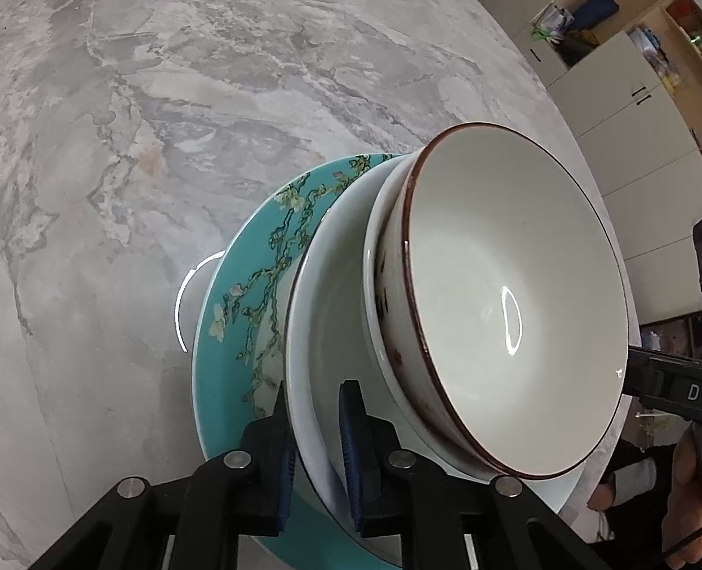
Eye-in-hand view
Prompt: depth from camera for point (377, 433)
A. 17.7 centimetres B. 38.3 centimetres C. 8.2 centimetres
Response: C. 8.2 centimetres

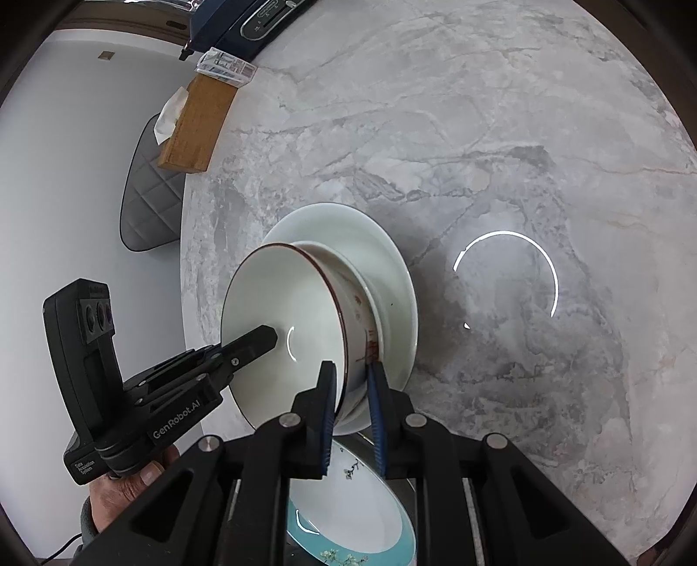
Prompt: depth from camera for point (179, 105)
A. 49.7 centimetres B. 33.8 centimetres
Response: B. 33.8 centimetres

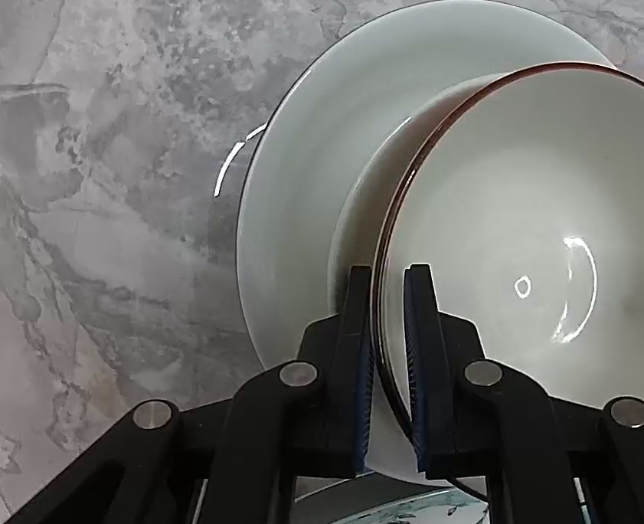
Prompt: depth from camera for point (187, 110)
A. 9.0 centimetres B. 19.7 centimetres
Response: B. 19.7 centimetres

